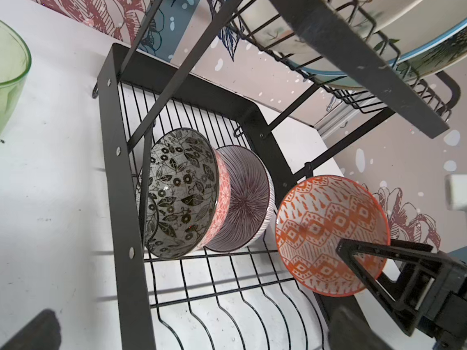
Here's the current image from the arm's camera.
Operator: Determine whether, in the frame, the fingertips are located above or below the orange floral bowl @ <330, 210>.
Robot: below
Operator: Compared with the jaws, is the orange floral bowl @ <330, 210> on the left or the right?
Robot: right
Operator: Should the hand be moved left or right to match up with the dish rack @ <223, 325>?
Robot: right
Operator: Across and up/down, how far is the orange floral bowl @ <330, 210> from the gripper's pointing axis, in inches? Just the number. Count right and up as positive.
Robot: 6.4, -4.1
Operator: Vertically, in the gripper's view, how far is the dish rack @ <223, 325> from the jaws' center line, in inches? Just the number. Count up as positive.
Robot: -7.4
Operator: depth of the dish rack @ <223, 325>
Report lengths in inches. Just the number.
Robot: 11.5
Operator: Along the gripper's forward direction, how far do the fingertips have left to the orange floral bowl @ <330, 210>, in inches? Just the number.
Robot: 7.9
